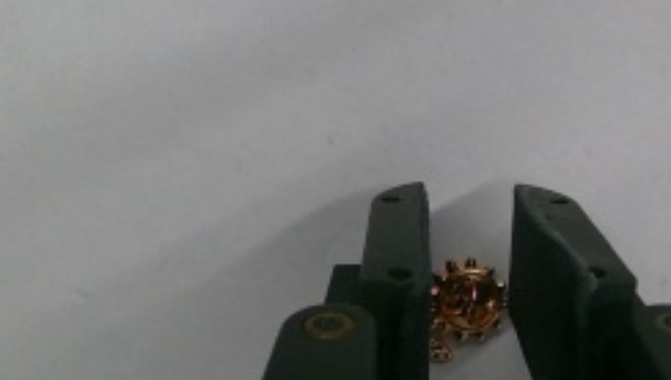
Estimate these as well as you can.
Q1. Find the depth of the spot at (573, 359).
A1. 74 mm

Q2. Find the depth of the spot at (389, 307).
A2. 76 mm

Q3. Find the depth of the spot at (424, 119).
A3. 115 mm

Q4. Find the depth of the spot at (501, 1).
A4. 118 mm

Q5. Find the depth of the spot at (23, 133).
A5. 120 mm

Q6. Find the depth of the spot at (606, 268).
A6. 72 mm

